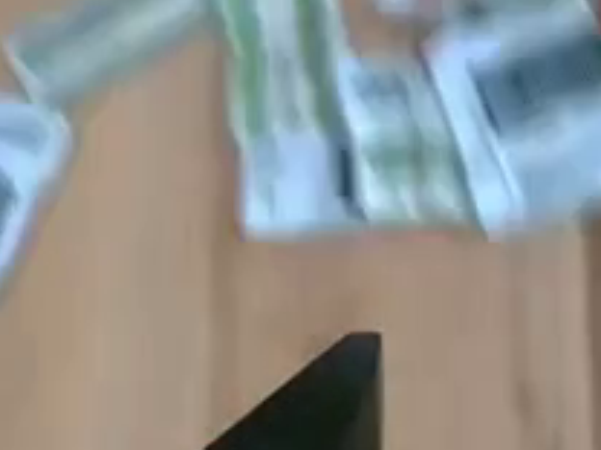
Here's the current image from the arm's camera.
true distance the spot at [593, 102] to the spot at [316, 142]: 7.4 centimeters.
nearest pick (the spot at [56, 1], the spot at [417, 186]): The spot at [417, 186].
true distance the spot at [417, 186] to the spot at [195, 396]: 7.8 centimeters.
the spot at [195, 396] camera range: 24.5 centimeters.
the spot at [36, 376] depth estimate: 25.9 centimeters.
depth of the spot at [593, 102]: 23.2 centimeters.
